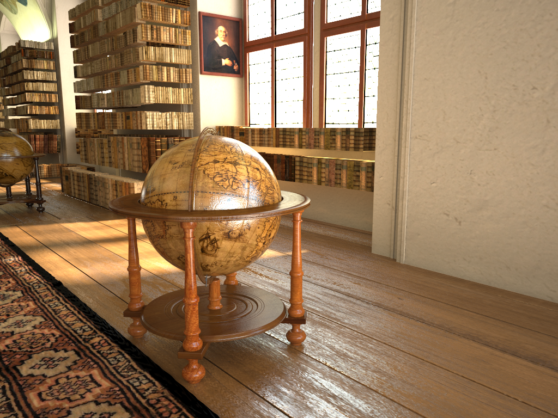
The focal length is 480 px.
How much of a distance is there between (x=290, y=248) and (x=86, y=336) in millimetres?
2957

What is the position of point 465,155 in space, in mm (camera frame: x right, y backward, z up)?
(1738, -4499, 590)

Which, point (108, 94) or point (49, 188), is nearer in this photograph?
point (108, 94)

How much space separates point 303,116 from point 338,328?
464cm

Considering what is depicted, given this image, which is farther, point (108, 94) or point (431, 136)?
point (108, 94)

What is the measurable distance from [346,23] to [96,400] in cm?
577

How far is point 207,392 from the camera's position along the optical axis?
2.66 metres

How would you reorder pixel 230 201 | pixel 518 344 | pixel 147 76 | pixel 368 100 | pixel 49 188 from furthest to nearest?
pixel 49 188, pixel 147 76, pixel 368 100, pixel 518 344, pixel 230 201

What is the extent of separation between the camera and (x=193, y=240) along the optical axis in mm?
2628

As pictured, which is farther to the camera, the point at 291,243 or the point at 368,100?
the point at 368,100

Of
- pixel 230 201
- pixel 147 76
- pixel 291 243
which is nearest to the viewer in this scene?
pixel 230 201

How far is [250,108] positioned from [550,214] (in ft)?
18.8

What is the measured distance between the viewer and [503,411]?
2.49 metres

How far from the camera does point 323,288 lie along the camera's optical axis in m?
4.38

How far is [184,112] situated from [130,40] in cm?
141

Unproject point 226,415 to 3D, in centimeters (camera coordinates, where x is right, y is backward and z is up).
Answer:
(-27, -245, -100)

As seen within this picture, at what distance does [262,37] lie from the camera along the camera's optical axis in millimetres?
8128

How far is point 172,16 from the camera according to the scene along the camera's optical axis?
770 centimetres

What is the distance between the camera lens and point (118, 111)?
424 inches

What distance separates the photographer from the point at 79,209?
8605mm

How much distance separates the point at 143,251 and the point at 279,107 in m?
3.56

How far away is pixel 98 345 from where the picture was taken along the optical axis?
3.18m

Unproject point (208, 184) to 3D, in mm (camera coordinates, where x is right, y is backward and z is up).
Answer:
(-396, -2714, 194)
